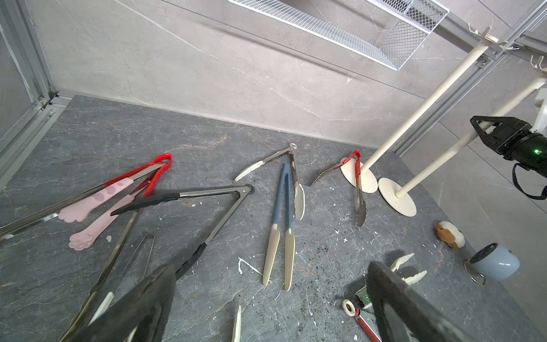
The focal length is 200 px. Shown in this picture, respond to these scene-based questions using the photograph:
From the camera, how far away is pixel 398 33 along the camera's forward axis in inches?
19.06

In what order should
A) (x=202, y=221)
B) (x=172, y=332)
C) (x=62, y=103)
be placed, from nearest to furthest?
(x=172, y=332) → (x=202, y=221) → (x=62, y=103)

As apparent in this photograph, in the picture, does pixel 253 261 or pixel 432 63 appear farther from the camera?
pixel 432 63

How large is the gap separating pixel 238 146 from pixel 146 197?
0.269 meters

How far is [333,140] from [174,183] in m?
0.598

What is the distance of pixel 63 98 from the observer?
0.431m

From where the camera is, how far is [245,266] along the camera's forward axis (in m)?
0.345

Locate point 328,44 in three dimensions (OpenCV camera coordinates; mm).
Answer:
(146, -315, 519)

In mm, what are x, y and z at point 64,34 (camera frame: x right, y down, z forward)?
(-427, -260, 387)

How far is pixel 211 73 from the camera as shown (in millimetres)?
503

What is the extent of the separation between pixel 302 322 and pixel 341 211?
0.269 m

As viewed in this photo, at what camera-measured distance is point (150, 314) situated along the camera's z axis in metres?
0.083

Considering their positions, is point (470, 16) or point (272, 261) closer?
point (272, 261)

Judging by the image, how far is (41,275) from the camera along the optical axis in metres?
0.246

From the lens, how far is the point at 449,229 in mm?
600

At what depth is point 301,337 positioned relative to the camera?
1.024 ft

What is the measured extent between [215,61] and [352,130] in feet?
1.778

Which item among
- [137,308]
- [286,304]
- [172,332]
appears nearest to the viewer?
[137,308]

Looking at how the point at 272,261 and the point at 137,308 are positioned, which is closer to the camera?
the point at 137,308

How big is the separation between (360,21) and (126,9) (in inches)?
20.86

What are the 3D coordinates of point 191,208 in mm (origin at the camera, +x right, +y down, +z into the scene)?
(-154, 65, 372)

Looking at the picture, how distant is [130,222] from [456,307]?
68.9cm

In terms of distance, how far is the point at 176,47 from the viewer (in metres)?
0.446
